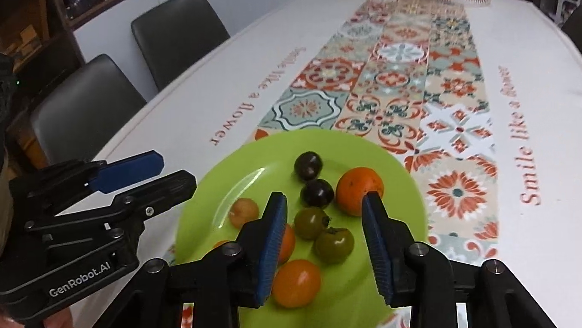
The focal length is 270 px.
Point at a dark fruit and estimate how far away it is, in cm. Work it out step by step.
Location: (316, 193)
Opposite edges: (305, 184), (330, 202)
Size in the image = sqrt((330 - 305)^2 + (202 - 184)^2) = 31 px
Physical size: about 2.6 cm
Distance = focal length * physical size / size in the image = 270 * 2.6 / 31 = 22.6 cm
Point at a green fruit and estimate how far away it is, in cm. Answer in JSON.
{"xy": [333, 245], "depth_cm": 17.9}
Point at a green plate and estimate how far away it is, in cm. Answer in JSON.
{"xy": [347, 307], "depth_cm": 15.2}
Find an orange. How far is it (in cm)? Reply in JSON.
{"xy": [297, 280], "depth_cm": 15.8}
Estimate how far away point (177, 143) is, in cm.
34.2
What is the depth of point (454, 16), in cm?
56.7
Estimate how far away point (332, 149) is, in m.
0.27
